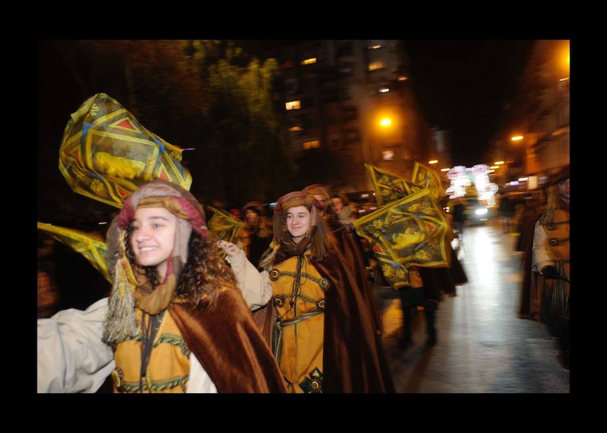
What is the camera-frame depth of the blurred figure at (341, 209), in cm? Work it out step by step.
Edges: (334, 196), (350, 222)
Actual size parallel to the image plane ~ 36.6 cm
Size in the image = sqrt((350 - 334)**2 + (222 - 196)**2) = 31 px
Focal length ~ 460 px
Depth = focal length * actual size / size in the image = 460 * 36.6 / 31 = 543.1 cm
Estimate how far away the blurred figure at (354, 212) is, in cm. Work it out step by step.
Edges: (351, 202), (356, 219)
Actual size parallel to the image plane ~ 24.2 cm
Size in the image = sqrt((356 - 351)**2 + (219 - 202)**2) = 18 px
Depth = focal length * actual size / size in the image = 460 * 24.2 / 18 = 618.4 cm
